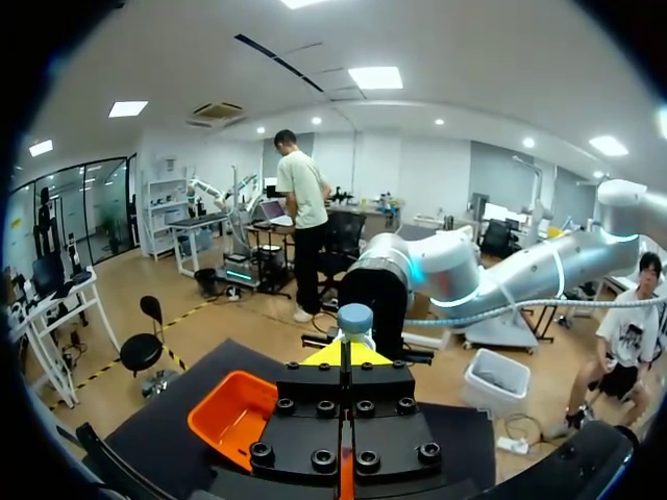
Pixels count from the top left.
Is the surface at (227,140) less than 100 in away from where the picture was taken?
no
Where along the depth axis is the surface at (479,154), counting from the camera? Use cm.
approx. 377.3 cm
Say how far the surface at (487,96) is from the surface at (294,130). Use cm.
approx. 418.6 cm
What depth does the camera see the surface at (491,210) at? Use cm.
approx. 379.3 cm
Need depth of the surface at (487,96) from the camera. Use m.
approx. 1.822 m
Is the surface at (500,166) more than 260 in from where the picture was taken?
no
